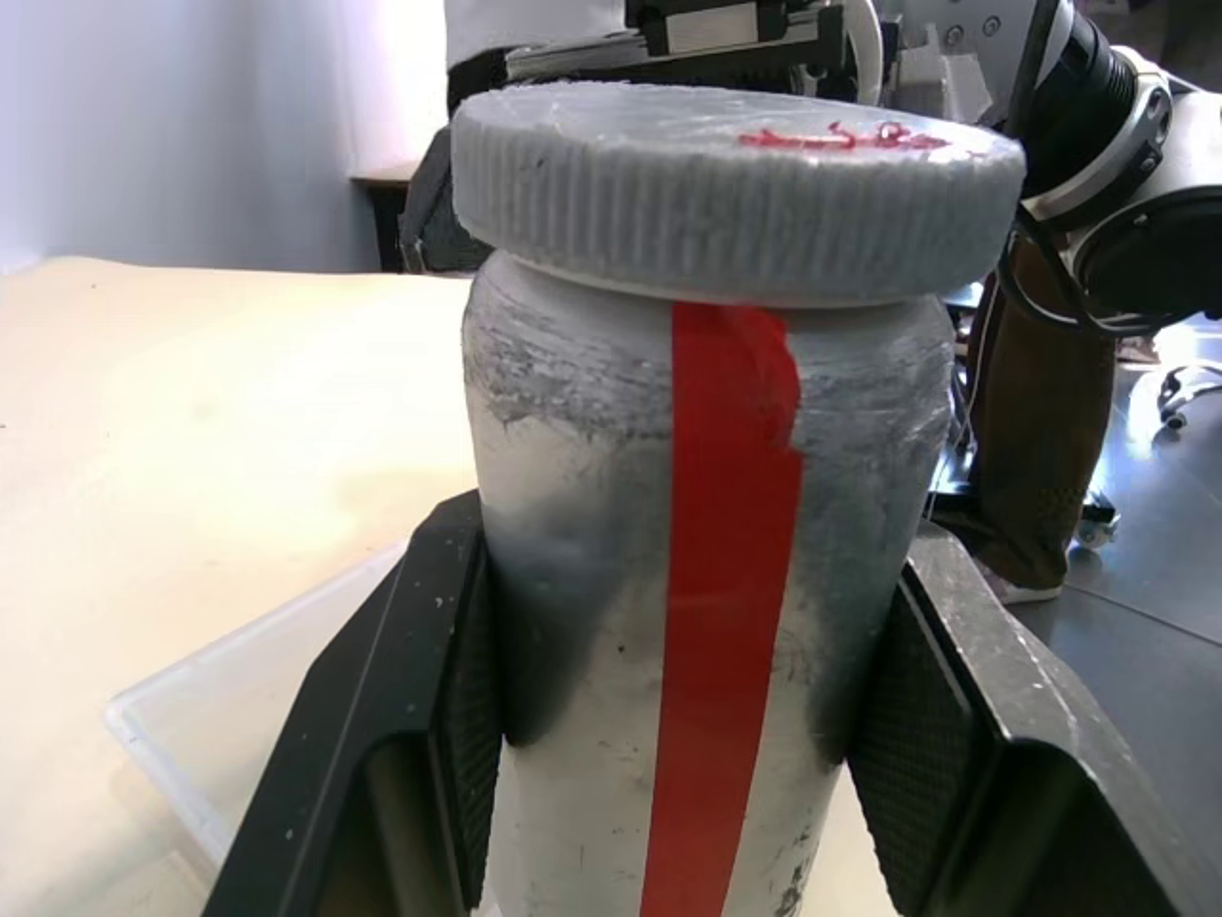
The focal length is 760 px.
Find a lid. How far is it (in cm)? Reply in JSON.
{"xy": [715, 195], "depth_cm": 5.3}
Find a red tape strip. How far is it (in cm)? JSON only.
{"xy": [736, 486], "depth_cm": 5.9}
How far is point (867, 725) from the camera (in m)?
0.078
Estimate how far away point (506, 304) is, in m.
0.063
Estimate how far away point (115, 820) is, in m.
0.193
